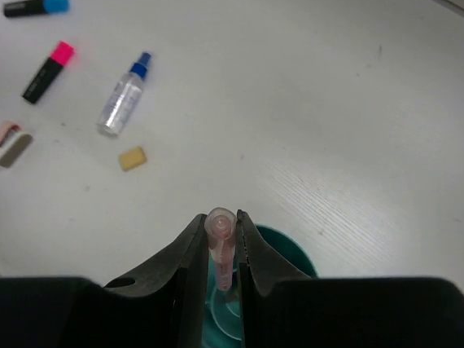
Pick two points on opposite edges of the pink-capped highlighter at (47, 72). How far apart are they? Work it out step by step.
Real span ~ 10.4 cm
Edges: (28, 100), (68, 45)
Span in the image = sqrt((68 - 28)**2 + (100 - 45)**2) = 68 px
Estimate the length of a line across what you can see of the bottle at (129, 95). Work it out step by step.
Real span ~ 3.5 cm
Edges: (115, 87), (137, 100)
Span in the image = sqrt((137 - 115)**2 + (100 - 87)**2) = 26 px
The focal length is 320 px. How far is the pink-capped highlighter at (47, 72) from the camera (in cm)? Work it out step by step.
Distance from the camera = focal length * real span / span in the image = 320 * 10.4 / 68 = 48.9 cm
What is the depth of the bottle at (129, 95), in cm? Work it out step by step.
Distance from the camera = focal length * real span / span in the image = 320 * 3.5 / 26 = 43.1 cm
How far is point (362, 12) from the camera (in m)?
0.481
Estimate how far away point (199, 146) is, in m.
0.450
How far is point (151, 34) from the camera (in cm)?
49.7
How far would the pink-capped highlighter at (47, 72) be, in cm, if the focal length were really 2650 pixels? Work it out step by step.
Distance from the camera = focal length * real span / span in the image = 2650 * 10.4 / 68 = 405.3 cm
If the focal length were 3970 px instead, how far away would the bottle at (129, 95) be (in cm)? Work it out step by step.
Distance from the camera = focal length * real span / span in the image = 3970 * 3.5 / 26 = 534.4 cm
